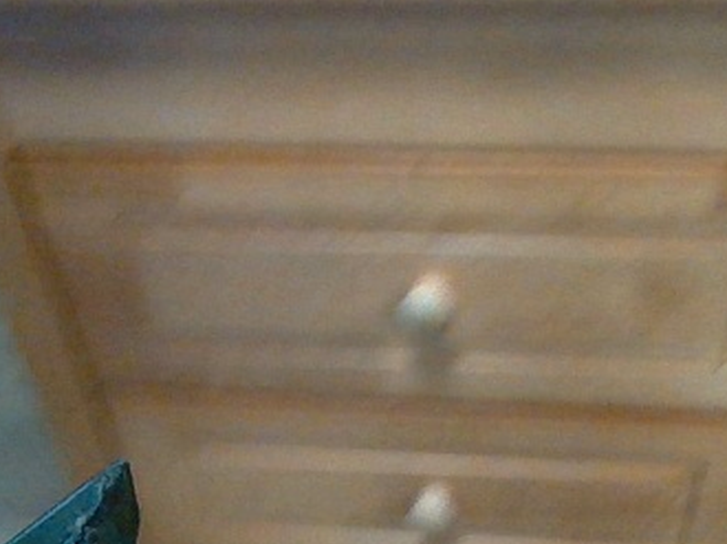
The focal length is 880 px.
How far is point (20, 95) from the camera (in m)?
0.369
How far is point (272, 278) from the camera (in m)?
0.420
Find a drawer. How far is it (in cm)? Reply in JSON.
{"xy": [628, 283], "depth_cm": 40.2}
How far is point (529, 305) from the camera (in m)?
0.415
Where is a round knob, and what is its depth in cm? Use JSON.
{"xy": [428, 309], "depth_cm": 40.9}
